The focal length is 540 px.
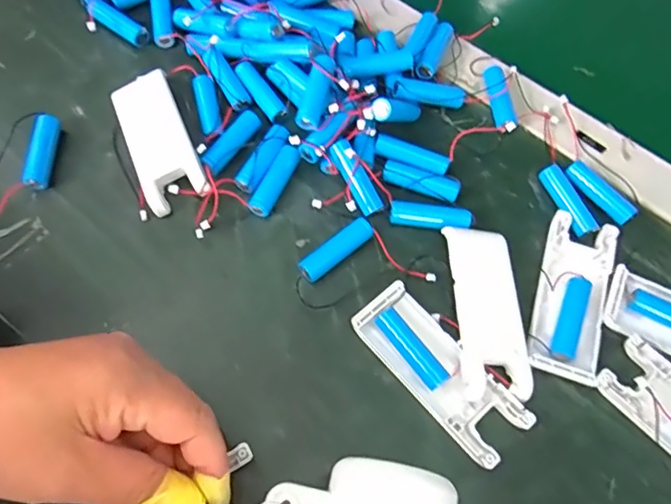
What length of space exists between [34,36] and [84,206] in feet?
0.499

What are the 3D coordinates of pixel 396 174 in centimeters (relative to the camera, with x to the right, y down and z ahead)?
(3.9, -5.0, 34.9)

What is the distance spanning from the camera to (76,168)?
352 mm

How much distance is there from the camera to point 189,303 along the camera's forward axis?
322 millimetres

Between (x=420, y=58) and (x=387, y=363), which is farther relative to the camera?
(x=420, y=58)

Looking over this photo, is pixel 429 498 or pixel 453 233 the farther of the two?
pixel 453 233

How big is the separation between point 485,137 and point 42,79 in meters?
0.317

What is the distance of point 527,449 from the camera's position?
0.292 m

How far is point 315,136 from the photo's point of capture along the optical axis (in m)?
0.339

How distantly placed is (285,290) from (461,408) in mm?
122

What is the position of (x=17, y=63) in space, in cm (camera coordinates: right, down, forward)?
(-22.9, -13.5, 38.5)

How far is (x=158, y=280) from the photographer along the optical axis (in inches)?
12.84

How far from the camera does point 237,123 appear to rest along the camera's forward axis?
14.11 inches

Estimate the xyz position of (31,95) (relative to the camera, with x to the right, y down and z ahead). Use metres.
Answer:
(-0.213, -0.109, 0.376)

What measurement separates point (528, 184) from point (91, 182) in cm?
29.1

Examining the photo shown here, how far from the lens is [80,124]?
0.366 m

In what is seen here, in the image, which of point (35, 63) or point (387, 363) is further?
point (35, 63)

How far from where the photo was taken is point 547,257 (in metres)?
0.337

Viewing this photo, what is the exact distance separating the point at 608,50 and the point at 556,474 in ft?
1.916

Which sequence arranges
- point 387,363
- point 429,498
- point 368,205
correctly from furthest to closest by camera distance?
1. point 368,205
2. point 387,363
3. point 429,498

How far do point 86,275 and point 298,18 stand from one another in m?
0.233

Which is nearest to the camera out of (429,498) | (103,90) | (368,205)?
(429,498)

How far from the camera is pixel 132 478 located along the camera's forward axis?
0.222 m
